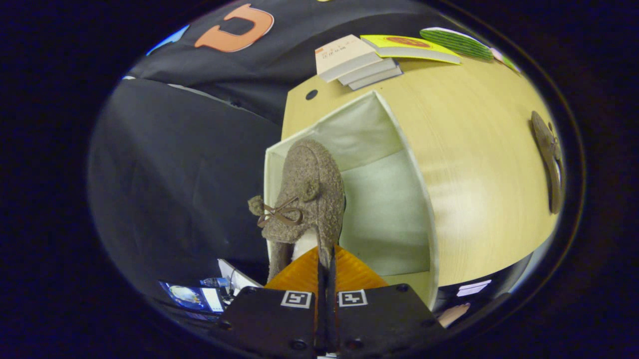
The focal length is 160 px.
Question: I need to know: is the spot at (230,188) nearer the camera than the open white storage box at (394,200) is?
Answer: no

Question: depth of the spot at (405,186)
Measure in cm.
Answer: Looks like 28.0 cm.

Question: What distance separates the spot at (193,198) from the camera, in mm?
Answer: It's roughly 590 mm from the lens.

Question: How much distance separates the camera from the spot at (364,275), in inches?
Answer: Close to 3.5 in.

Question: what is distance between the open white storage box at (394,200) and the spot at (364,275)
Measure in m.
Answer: Roughly 0.229 m.

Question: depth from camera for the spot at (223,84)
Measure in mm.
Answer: Approximately 509 mm.

